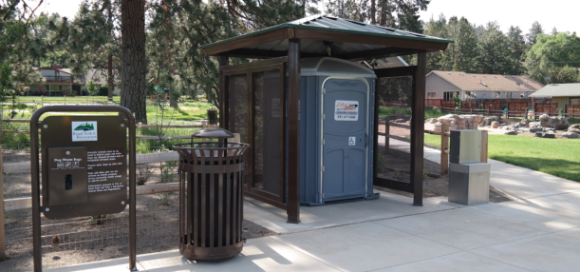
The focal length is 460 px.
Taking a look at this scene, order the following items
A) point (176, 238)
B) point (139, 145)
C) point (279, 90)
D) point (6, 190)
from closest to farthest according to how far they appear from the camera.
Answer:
point (176, 238), point (279, 90), point (6, 190), point (139, 145)

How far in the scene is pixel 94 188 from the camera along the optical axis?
166 inches

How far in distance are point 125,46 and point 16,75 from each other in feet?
10.6

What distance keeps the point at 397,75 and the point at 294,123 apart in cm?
256

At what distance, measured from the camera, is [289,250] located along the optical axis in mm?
5147

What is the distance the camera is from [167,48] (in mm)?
15538

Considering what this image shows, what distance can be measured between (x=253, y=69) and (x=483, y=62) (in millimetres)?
67951

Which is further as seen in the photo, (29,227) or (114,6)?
(114,6)

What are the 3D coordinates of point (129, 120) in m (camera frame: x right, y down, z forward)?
(-1.52, -0.15, 4.31)

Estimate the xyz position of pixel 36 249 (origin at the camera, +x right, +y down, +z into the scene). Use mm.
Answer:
(-2217, 992, 3992)

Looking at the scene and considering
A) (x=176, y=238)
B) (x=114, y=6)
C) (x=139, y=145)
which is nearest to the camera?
(x=176, y=238)

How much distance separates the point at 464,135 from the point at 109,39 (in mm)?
9260

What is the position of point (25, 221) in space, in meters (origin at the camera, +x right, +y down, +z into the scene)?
(-3.55, 1.14, 6.12)

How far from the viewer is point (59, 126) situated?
13.2 ft

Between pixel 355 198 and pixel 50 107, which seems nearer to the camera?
pixel 50 107

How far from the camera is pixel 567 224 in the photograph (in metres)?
6.51

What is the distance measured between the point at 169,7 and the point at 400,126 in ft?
26.0

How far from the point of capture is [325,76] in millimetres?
7192

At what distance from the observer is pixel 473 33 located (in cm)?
7100

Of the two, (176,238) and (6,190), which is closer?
(176,238)

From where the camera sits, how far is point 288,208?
643 centimetres

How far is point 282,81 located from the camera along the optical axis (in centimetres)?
661

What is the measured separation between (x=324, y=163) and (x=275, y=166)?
809 millimetres
